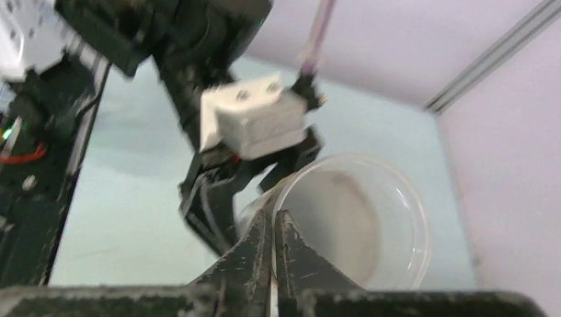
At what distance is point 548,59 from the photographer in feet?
2.38

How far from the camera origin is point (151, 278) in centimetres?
51.0

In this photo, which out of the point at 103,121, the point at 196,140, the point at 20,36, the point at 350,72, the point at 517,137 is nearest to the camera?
the point at 196,140

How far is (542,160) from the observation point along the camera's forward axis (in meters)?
0.69

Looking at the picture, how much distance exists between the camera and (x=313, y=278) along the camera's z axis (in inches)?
3.21

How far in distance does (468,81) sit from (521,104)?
0.15 metres

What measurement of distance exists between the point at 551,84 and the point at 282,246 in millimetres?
791

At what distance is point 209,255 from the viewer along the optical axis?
55.7 centimetres

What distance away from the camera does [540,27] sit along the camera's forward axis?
75.2cm

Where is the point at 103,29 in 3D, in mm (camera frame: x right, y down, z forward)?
(-134, -97, 297)

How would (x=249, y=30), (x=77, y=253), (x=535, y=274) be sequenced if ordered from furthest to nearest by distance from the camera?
(x=535, y=274)
(x=77, y=253)
(x=249, y=30)

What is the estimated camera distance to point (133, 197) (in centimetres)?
55.5

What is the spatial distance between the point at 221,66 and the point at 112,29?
87mm

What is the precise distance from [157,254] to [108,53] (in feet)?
1.01

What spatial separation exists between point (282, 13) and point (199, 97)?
516mm

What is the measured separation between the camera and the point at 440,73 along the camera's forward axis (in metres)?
0.89

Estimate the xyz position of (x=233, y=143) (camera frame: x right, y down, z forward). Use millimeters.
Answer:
(-28, -8, 230)

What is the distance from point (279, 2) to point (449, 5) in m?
0.32

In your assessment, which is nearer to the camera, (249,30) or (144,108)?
(249,30)

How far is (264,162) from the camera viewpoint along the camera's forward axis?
11.32 inches

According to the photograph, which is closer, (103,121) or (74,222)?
(74,222)

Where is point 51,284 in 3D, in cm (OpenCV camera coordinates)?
(-27.4, 15.1, 46.3)

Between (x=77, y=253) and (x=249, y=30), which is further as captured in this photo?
(x=77, y=253)
